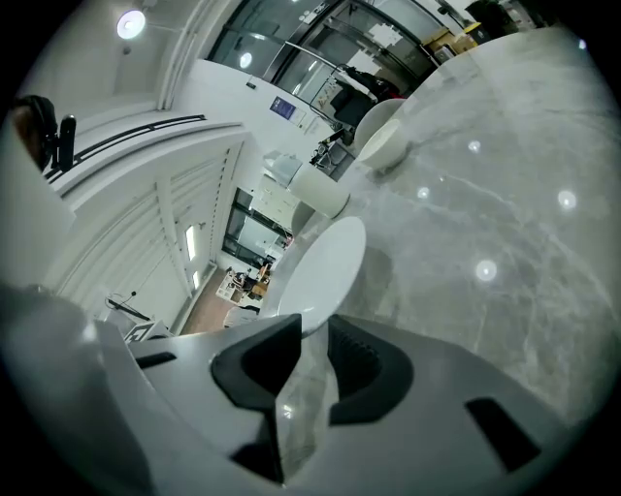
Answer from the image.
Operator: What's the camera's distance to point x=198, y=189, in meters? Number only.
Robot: 2.425
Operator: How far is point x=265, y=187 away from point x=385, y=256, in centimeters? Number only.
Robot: 316.8
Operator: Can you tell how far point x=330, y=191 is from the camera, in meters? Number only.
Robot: 0.310
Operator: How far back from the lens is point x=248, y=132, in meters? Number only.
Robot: 2.426
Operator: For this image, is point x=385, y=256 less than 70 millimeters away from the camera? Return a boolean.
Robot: false
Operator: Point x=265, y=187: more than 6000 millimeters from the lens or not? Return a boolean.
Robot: false
